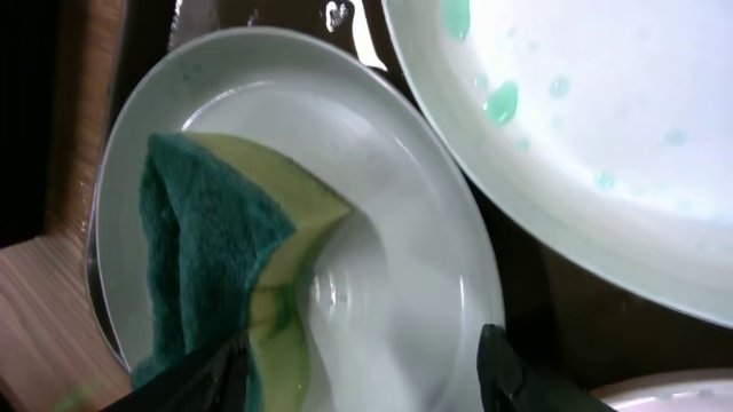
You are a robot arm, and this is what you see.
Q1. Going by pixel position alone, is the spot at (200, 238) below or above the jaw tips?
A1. Above.

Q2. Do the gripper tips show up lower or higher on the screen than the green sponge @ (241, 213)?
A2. Lower.

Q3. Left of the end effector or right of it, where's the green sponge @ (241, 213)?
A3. Left.

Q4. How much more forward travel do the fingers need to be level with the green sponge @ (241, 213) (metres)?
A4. Roughly 0.029m.

